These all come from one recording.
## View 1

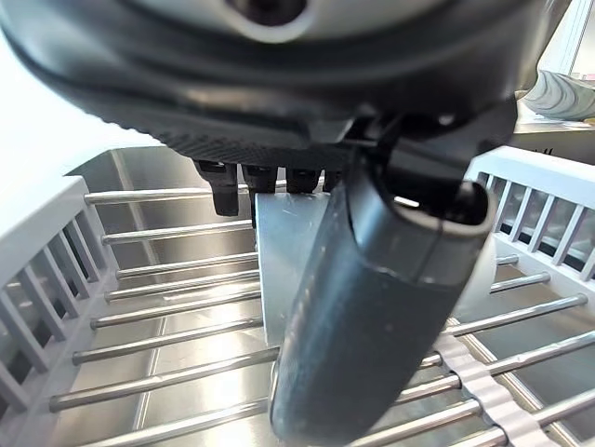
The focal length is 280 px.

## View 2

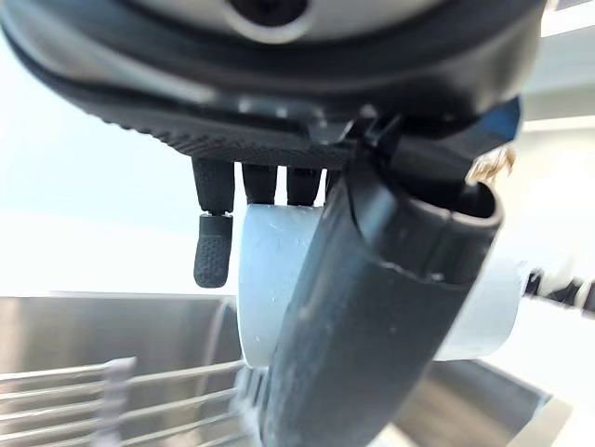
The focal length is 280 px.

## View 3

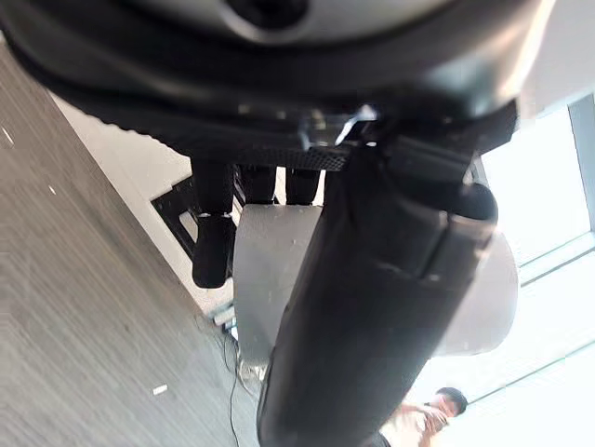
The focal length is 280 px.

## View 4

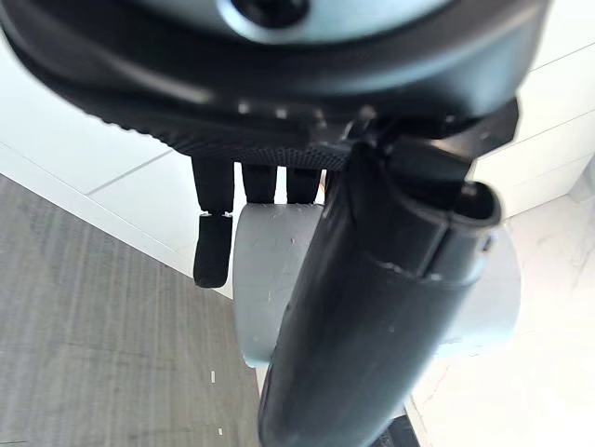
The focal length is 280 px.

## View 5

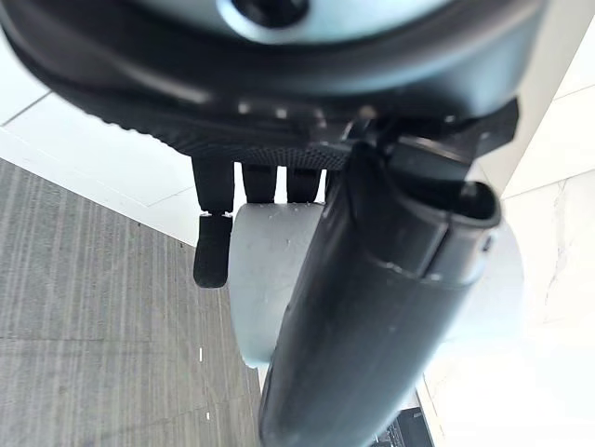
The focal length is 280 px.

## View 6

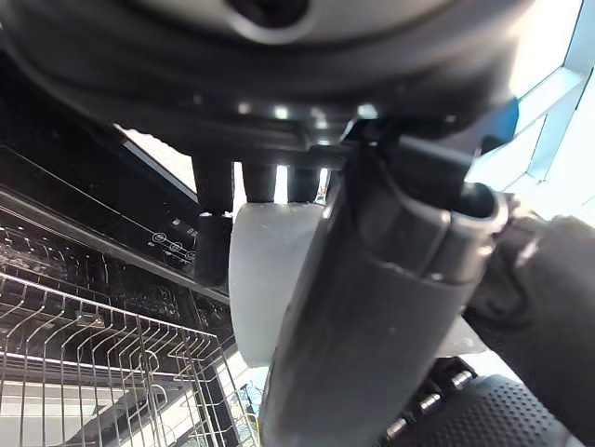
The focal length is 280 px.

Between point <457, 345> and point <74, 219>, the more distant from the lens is point <74, 219>.
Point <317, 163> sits 3 in from the camera.
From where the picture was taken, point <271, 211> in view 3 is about 5 in away.
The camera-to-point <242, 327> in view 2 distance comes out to 4 in.
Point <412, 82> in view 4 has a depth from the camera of 2 in.
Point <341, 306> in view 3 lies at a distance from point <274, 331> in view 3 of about 2 in.
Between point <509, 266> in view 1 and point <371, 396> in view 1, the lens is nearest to point <371, 396> in view 1.
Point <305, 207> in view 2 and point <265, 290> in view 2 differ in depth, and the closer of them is point <265, 290> in view 2.
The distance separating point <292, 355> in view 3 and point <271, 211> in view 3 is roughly 3 in.
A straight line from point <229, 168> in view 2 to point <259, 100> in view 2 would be 3 in long.
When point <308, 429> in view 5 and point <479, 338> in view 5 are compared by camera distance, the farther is point <479, 338> in view 5.
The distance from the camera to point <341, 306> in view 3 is 2 in.
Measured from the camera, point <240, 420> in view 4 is 52 in away.
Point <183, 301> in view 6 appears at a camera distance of 19 in.
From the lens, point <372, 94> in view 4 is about 2 in away.
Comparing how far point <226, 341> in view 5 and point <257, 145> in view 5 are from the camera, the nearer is point <257, 145> in view 5.
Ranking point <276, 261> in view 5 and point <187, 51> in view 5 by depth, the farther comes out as point <276, 261> in view 5.
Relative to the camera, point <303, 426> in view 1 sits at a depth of 3 in.
